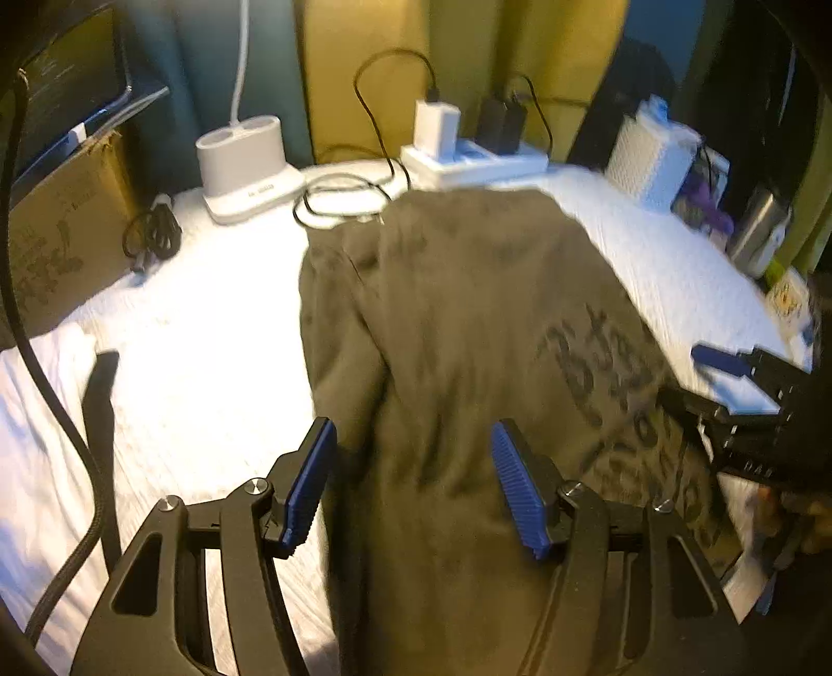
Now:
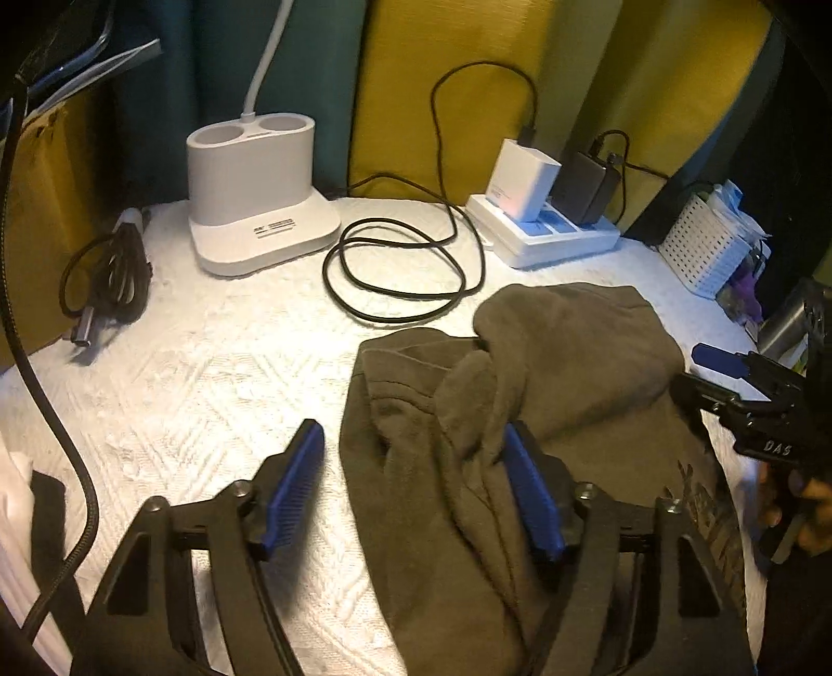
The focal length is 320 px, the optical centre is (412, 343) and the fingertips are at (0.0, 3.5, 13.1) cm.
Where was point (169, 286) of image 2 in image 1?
[194, 236]
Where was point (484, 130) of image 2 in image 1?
[401, 99]
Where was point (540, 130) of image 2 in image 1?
[442, 89]
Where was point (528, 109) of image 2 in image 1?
[428, 76]
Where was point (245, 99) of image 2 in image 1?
[230, 112]
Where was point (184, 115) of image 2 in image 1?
[190, 128]
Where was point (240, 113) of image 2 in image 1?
[228, 121]
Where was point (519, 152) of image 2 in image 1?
[426, 108]
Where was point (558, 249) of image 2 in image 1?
[477, 174]
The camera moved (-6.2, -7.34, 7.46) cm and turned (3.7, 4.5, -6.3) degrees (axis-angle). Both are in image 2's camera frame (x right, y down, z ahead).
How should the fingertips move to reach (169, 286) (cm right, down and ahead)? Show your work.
Match in image 1: (194, 236)
Lens distortion: too large to triangulate
Estimated depth ≈ 15.0 cm
Right of the camera ≈ -14.7 cm
Down from the camera ≈ -3.4 cm
Offset = (right, down, depth) − fingertips = (-14.7, -3.4, 15.0) − (0.0, 3.5, 13.1) = (-14.7, -6.9, 1.9) cm
Between the fingers? no
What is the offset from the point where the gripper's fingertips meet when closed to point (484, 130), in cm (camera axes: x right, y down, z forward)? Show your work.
Match in image 1: (401, 99)
Lens distortion: too large to triangulate
Estimated depth ≈ 20.3 cm
Right of the camera ≈ 5.6 cm
Down from the camera ≈ -16.5 cm
Offset = (right, down, depth) − fingertips = (5.6, -16.5, 20.3) − (0.0, 3.5, 13.1) = (5.6, -20.0, 7.2) cm
Between the fingers? no
